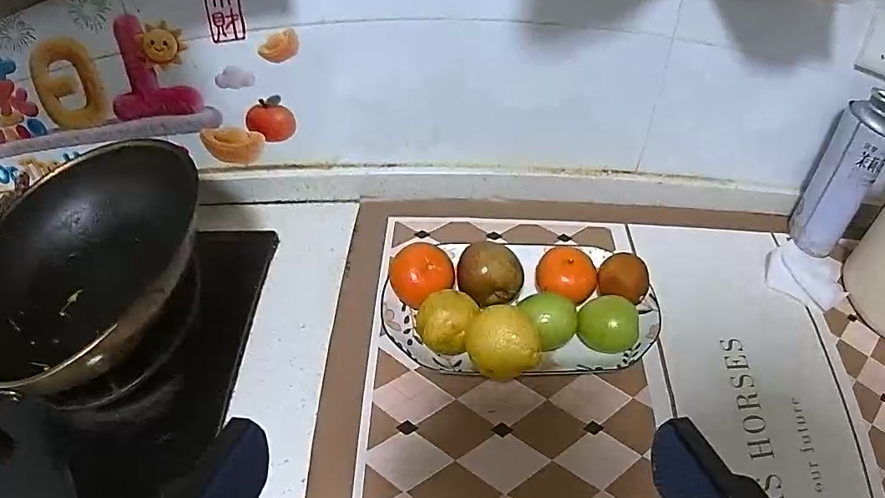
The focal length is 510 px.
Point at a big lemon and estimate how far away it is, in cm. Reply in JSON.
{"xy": [502, 341], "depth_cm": 40.6}
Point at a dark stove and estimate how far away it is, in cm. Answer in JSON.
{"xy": [52, 469], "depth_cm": 37.0}
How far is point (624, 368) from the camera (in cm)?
47.9
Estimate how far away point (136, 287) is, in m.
0.460
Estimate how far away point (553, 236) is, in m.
0.597
